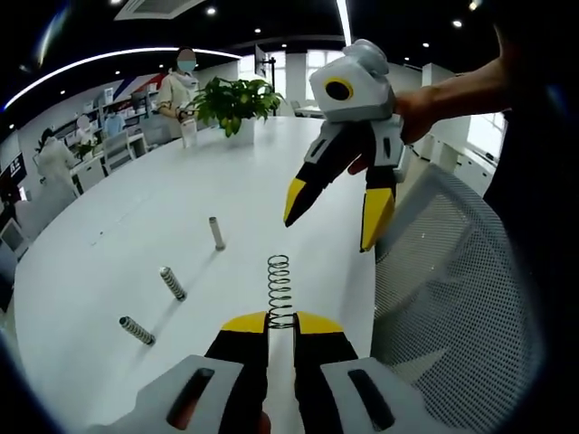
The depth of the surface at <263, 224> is 0.342 metres.
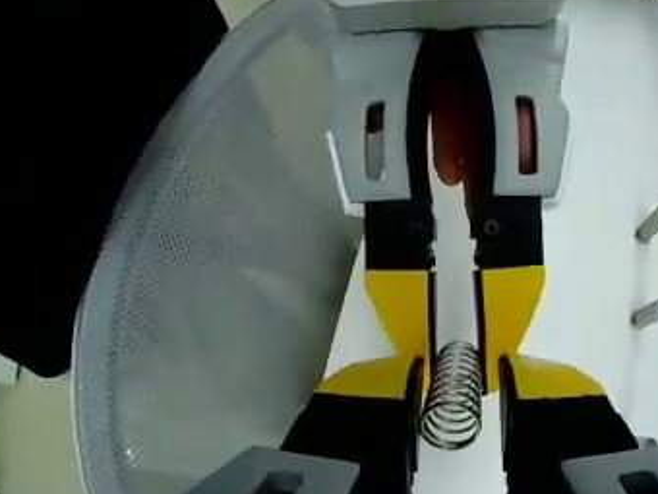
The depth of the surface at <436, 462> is 0.281 metres.
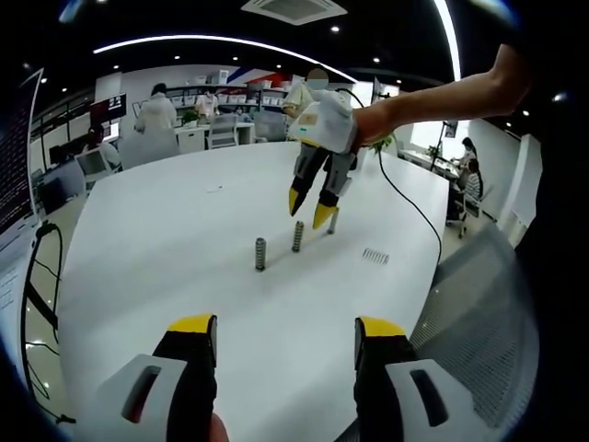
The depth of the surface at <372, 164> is 1.102 metres.
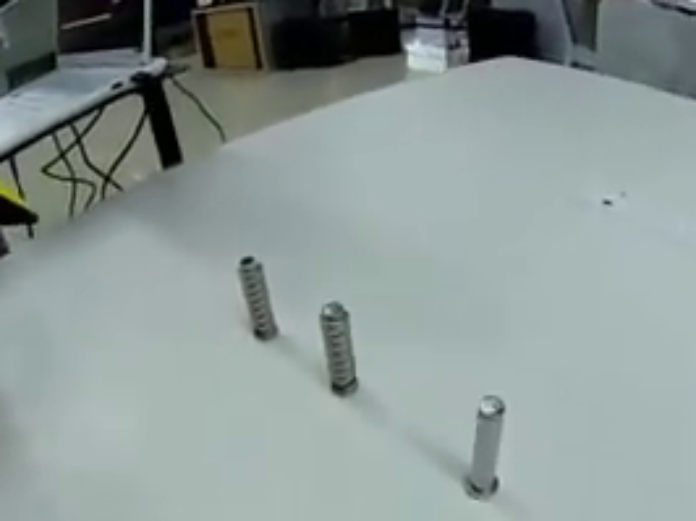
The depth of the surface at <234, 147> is 0.745 metres.
